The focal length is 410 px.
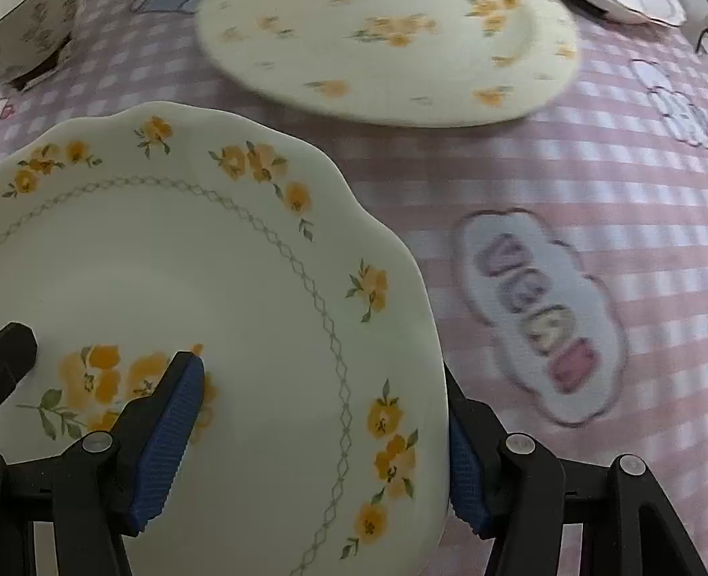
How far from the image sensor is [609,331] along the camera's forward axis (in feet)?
0.483

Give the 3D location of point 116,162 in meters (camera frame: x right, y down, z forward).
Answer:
(-0.087, -0.046, 0.127)

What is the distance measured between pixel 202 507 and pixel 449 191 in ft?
0.494

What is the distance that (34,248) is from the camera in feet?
0.404

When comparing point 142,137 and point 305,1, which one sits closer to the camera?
point 142,137

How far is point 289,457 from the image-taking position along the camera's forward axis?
110 mm

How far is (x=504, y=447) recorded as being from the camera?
0.252ft

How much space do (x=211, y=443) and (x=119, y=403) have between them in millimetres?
34

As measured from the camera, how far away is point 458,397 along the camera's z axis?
0.311 feet

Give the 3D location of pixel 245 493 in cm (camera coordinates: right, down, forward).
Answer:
(-3.1, 6.2, 10.9)

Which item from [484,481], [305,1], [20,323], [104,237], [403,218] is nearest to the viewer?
[484,481]

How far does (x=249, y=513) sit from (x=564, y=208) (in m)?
0.171

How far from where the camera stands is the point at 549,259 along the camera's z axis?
0.157 meters

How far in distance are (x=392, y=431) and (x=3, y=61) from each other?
279mm

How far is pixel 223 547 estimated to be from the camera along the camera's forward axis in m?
0.104

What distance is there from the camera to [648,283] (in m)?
0.154

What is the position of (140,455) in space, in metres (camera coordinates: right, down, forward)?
(-0.041, 0.034, 0.069)

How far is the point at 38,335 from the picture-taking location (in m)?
0.118

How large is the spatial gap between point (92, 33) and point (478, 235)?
0.296 m

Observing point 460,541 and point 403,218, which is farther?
point 403,218

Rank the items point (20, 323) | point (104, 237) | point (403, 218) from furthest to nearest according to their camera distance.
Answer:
point (403, 218) > point (104, 237) > point (20, 323)

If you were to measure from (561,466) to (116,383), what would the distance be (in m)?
0.129

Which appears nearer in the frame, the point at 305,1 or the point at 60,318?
the point at 60,318
